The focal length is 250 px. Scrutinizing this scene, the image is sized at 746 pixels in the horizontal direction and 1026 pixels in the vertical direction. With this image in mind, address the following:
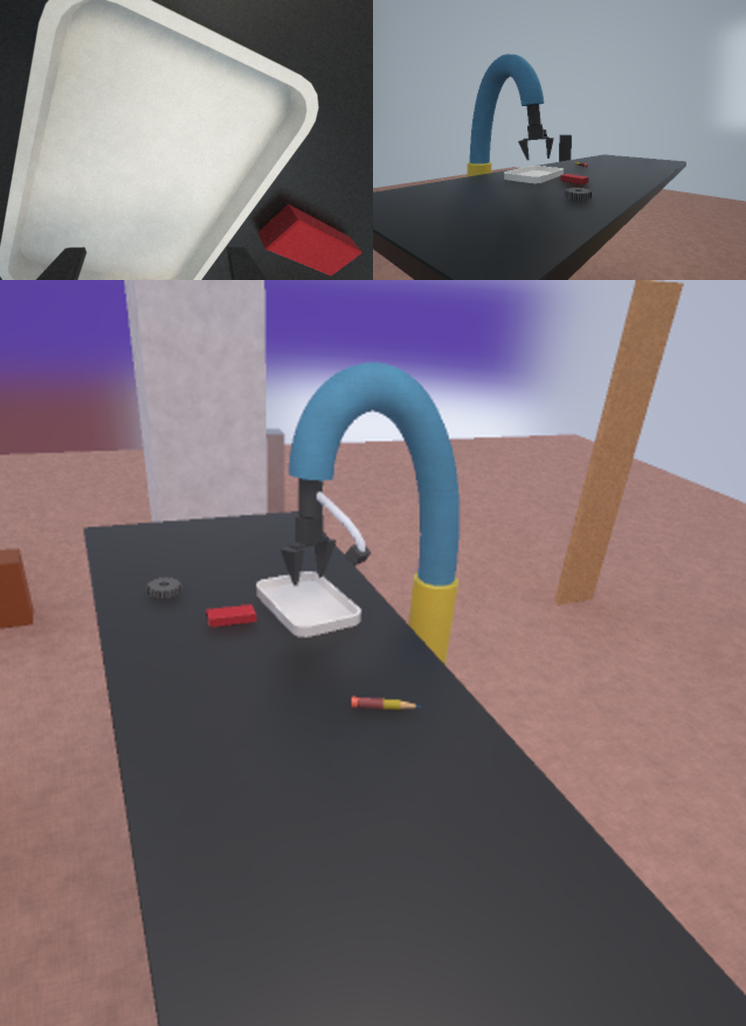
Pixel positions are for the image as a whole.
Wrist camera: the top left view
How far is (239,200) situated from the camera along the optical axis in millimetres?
163

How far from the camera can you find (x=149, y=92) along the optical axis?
0.425 feet

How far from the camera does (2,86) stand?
0.399ft

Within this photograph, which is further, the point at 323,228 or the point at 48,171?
the point at 323,228

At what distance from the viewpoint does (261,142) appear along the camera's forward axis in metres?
0.154

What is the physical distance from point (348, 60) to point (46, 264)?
0.236 m

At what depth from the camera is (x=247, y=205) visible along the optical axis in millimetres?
156

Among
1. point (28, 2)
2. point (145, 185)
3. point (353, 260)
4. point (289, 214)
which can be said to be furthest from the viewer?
point (353, 260)

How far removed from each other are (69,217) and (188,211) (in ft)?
0.255

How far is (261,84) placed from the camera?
135 mm

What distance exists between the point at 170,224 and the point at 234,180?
56 millimetres

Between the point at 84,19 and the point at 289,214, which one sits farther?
the point at 289,214

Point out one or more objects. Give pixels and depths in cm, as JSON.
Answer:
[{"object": "block", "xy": [308, 241], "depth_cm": 18.5}, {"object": "tray", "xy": [144, 142], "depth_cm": 14.3}]

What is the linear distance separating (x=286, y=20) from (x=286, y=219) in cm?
13.1

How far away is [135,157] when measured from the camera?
0.148 m

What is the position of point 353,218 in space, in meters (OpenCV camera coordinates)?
(0.137, 0.064, 0.207)

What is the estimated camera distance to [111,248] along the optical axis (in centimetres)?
18.3

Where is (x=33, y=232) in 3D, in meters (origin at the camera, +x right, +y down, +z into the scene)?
(-0.101, 0.061, 0.166)
